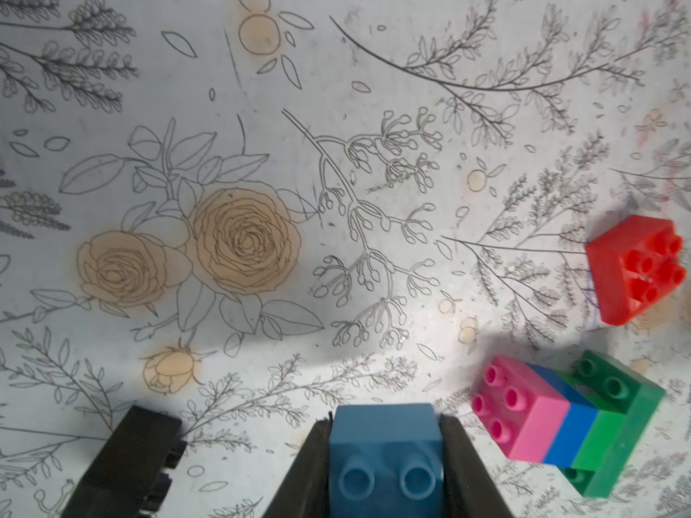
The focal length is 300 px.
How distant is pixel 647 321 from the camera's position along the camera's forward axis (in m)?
0.160

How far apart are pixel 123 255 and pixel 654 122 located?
0.232 m

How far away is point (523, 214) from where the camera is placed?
0.432ft

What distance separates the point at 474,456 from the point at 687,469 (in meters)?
0.291

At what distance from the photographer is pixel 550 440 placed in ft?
0.418

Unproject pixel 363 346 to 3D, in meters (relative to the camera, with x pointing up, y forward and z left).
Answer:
(-0.037, 0.137, -0.009)

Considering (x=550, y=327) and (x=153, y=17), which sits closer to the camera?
(x=153, y=17)

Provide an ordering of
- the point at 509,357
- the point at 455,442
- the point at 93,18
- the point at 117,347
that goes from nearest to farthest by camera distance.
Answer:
the point at 455,442 < the point at 93,18 < the point at 117,347 < the point at 509,357

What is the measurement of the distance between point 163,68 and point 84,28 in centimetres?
2.1

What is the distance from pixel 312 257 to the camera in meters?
0.124

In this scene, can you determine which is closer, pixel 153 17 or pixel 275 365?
pixel 153 17

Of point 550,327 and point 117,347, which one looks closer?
point 117,347

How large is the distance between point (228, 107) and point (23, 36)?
0.174 feet

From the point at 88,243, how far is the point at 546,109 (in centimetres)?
18.0

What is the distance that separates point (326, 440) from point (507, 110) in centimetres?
13.1

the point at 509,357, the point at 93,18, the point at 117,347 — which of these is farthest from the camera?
the point at 509,357

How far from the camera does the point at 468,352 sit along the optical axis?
0.481 feet

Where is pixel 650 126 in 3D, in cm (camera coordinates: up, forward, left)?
(6.0, 12.9, -14.7)

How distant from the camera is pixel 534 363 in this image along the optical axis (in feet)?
0.509

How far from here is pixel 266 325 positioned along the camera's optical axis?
0.129 m

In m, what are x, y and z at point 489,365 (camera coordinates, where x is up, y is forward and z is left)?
(-0.051, 0.148, -0.074)

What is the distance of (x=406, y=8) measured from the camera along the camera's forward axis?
0.106m

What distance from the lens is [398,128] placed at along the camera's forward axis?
4.55 inches
